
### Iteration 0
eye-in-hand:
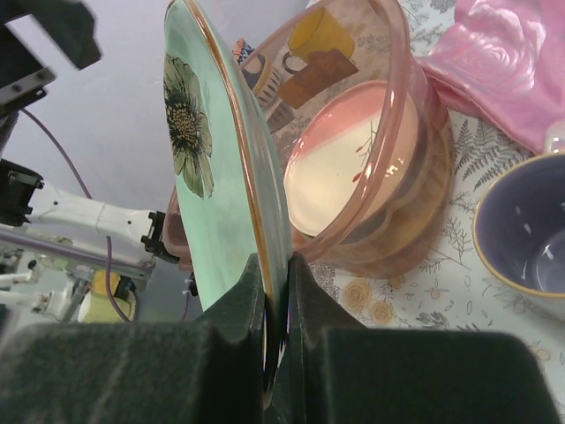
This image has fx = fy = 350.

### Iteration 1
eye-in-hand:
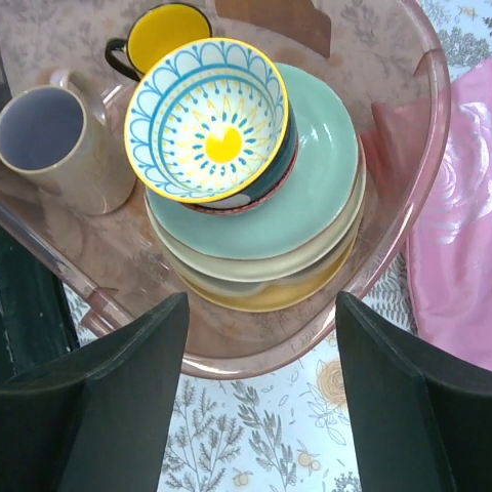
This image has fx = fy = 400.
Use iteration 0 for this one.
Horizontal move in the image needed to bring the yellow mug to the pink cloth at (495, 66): right.
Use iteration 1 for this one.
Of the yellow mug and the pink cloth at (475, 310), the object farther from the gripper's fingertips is the yellow mug.
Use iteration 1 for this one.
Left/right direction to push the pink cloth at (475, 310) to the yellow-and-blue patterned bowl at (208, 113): left.
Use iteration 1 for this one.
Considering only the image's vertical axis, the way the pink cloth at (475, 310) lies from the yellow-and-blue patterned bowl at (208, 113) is down.
